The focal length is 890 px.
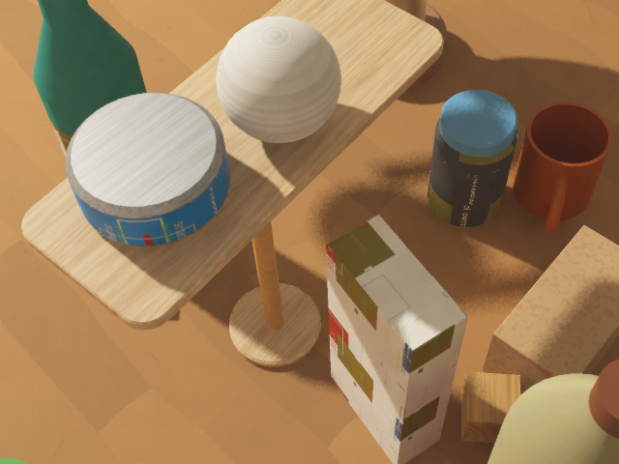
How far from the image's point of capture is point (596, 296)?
66.7 centimetres

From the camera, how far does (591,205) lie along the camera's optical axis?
2.595ft

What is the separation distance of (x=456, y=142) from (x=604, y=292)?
0.159 meters

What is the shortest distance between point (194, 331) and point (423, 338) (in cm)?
28.1

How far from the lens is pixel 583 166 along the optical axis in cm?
72.0

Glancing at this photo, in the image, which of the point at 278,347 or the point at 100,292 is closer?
the point at 100,292

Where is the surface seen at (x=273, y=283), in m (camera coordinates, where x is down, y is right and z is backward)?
(0.039, -0.027, -0.666)

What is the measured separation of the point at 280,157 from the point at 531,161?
1.016 feet

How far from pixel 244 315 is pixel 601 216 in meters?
0.325

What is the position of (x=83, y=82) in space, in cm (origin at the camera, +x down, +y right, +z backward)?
(-10.4, -15.7, -62.0)

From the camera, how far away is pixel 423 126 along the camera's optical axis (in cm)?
84.9

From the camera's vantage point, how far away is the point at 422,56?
0.549 meters

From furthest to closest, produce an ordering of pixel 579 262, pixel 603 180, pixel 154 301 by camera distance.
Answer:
pixel 603 180 > pixel 579 262 > pixel 154 301

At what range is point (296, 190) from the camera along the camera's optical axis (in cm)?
49.8

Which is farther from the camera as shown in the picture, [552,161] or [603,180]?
[603,180]

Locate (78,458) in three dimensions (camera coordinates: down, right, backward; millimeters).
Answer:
(173, -176, -679)

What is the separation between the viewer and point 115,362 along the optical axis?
28.44 inches

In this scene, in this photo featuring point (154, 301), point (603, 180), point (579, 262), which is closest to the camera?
point (154, 301)

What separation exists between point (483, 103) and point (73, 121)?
31.7 centimetres

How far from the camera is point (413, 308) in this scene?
1.693 ft

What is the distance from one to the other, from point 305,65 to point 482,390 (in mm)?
308

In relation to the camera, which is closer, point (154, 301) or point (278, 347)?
point (154, 301)

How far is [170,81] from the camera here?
0.893m
